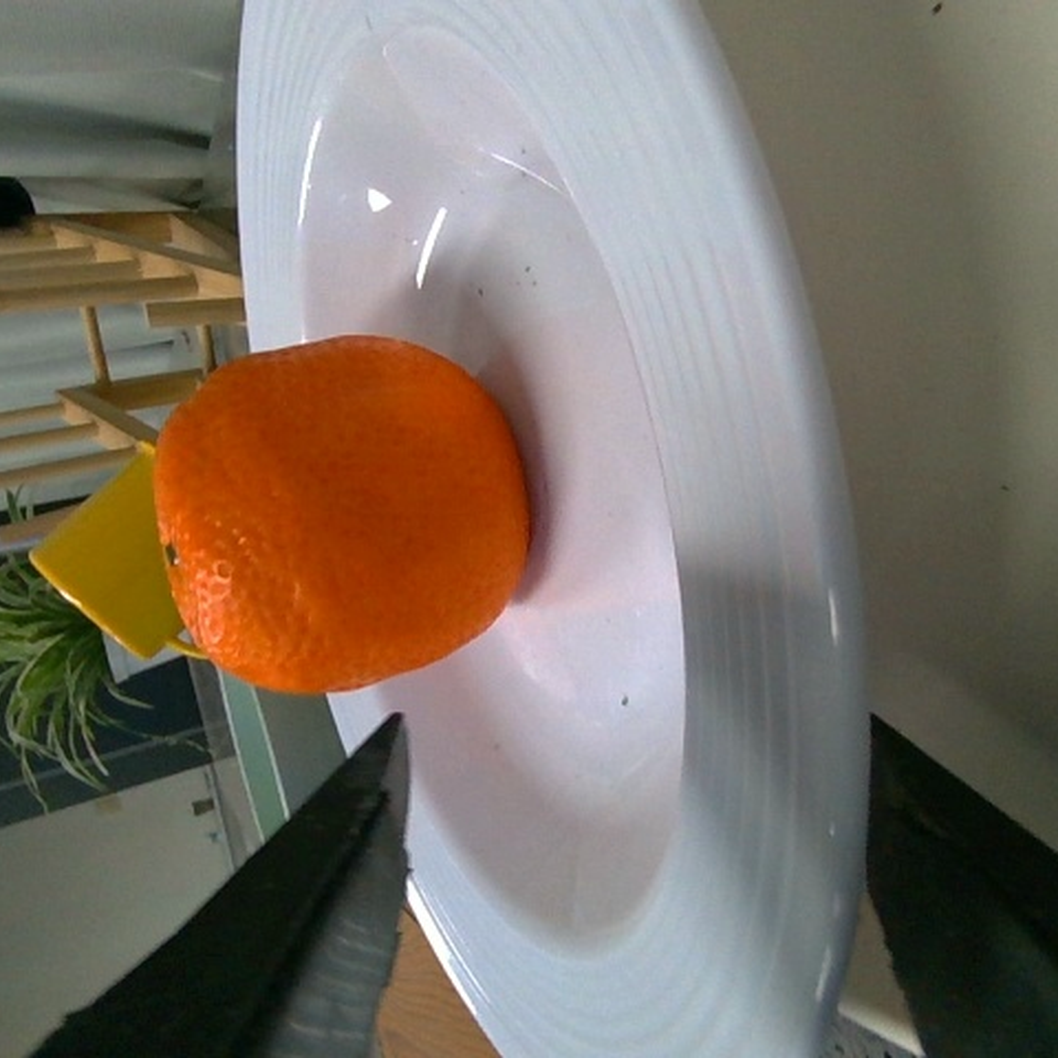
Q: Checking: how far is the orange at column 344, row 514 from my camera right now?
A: 141 mm.
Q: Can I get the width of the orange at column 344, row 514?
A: 65 mm.
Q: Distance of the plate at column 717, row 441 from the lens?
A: 76 mm.
